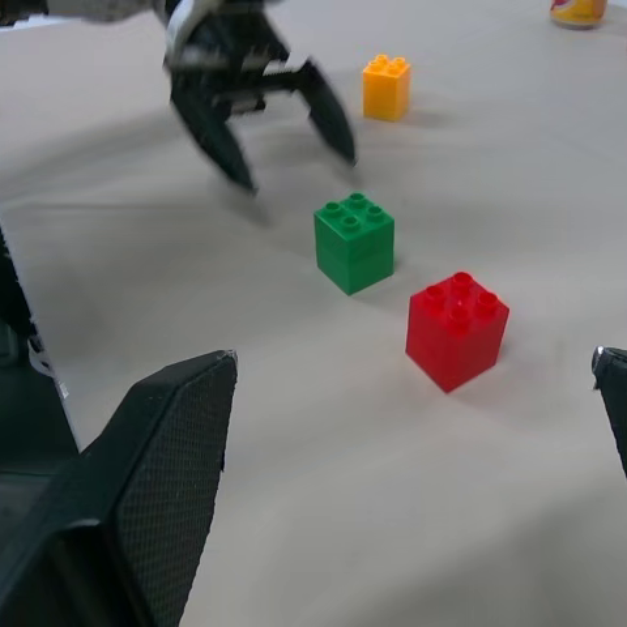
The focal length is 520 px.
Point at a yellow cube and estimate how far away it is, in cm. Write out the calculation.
Location: (387, 86)
Edges: (384, 120), (387, 55)
Size in the image = √((387 − 384)² + (120 − 55)²) = 65 px
Real size ≈ 5.0 cm
Depth = focal length × real size / size in the image = 520 × 5.0 / 65 = 40.0 cm
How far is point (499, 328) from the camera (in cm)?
21.4
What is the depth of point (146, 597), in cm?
6.1
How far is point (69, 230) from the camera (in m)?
0.31
